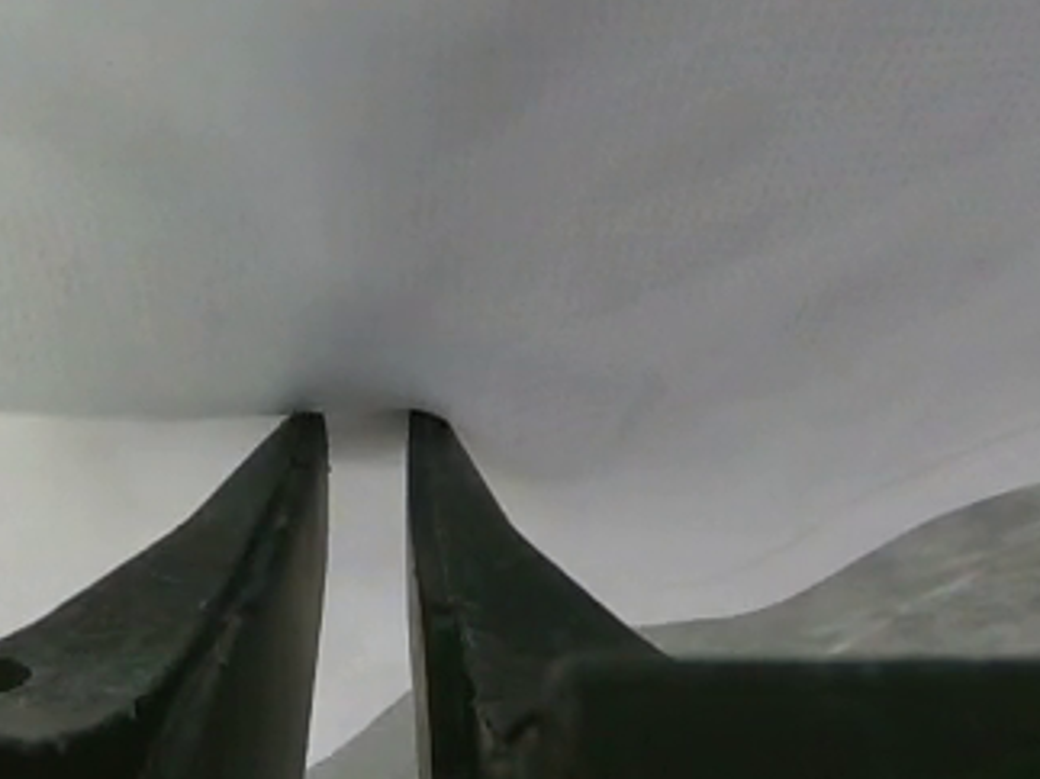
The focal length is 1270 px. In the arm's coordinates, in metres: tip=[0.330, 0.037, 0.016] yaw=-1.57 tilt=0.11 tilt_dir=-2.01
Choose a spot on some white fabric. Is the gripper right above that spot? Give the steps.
White fabric: pixel (751, 17)
Where the gripper would land: (360, 407)
Offset right in the picture ≈ 0.037 m
Offset up in the picture ≈ 0.054 m
Picture right, in the arm's axes = (cos(yaw), sin(yaw)) = (cos(-1.57), sin(-1.57)) = (0.001, -1.000)
Picture up, in the arm's axes = (-sin(yaw), cos(yaw)) = (1.000, 0.001)
Move = offset right × picture right + offset up × picture up = 0.037 × (0.001, -1.000) + 0.054 × (1.000, 0.001) = (0.054, -0.037) m
Goal = tip + move = (0.330, 0.037) + (0.054, -0.037) = (0.384, 0.000) m
Distance to move = √(0.054² + (-0.037)²) = 0.065 m
Lined up (within 0.02 m)? 0.065 ≥ 0.02, so no
